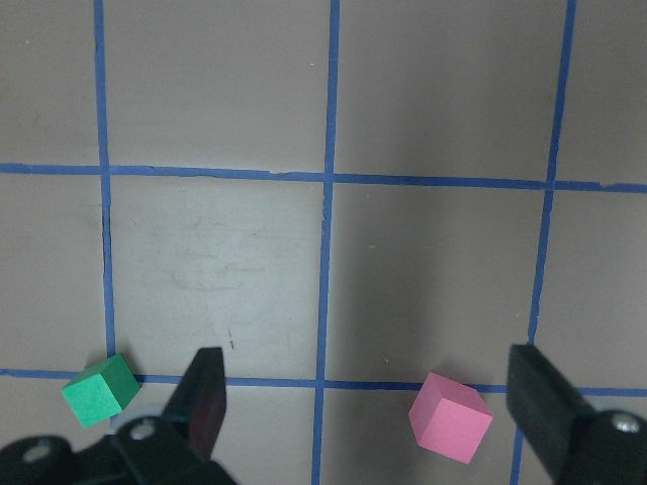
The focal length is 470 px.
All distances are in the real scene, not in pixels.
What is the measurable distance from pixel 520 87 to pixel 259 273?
339 millimetres

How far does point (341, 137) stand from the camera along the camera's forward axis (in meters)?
0.50

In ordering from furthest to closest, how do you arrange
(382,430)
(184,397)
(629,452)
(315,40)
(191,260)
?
(382,430) → (191,260) → (315,40) → (184,397) → (629,452)

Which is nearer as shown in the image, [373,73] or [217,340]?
[373,73]

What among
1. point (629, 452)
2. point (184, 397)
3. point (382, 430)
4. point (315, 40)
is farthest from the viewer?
point (382, 430)

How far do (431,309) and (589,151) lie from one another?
0.786 ft

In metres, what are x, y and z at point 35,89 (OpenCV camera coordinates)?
(-0.305, -0.157, 0.485)

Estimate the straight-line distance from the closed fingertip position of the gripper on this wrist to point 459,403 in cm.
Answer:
36.6

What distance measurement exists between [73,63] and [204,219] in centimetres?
20.6

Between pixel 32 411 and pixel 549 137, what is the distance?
0.65 m

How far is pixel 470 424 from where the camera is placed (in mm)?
484

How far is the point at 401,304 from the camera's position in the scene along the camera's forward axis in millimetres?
527

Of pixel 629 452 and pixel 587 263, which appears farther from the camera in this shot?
pixel 587 263

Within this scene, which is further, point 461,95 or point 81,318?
point 81,318

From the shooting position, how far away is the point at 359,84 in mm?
488

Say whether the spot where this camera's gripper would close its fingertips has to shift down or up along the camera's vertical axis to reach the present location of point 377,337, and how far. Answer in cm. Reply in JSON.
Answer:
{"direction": "down", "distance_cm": 7.1}

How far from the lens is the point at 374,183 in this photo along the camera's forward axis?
50.5 cm

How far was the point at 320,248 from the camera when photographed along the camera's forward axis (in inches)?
20.29

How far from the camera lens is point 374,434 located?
55.2 cm

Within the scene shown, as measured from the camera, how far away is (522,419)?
13.4cm

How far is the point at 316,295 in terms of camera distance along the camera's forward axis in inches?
20.64

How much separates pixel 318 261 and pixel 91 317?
0.858ft

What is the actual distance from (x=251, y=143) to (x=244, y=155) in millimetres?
14

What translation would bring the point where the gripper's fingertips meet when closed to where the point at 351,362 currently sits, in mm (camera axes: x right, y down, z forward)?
(11, 99, 378)

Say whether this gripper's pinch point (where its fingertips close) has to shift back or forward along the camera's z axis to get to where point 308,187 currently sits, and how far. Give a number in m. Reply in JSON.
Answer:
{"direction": "forward", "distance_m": 0.345}

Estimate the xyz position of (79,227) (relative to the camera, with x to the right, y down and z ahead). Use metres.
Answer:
(-0.272, -0.014, 0.509)

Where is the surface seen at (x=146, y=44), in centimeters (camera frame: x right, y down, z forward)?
(-18.8, -20.0, 47.9)
